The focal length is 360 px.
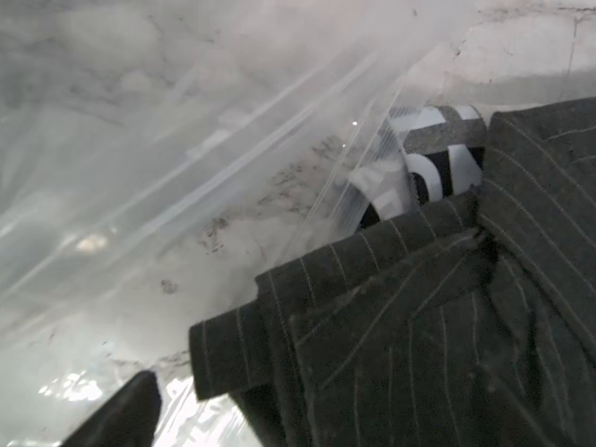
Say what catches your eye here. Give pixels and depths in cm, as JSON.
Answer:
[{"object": "folded shirt", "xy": [539, 324], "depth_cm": 12.1}]

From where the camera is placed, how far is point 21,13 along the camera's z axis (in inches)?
6.47

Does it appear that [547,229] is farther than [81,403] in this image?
No

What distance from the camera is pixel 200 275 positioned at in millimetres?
160

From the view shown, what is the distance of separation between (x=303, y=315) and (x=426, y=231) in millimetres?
51

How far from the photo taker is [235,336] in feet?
0.405

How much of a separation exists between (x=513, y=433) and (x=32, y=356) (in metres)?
0.169

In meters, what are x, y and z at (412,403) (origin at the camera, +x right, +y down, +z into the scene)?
(0.036, 0.051, 0.115)

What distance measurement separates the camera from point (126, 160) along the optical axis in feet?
0.537

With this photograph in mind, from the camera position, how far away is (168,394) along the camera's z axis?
0.154 meters

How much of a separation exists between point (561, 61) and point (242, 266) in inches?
7.71

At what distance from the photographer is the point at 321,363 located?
0.115 metres

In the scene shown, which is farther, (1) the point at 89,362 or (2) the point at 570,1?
(2) the point at 570,1

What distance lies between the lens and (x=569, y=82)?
18.1 cm

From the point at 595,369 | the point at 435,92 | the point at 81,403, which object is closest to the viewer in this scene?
the point at 595,369

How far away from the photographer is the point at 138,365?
155mm

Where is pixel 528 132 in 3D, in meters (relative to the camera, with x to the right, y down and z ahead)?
(0.091, -0.034, 0.135)

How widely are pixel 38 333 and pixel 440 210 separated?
0.538 feet
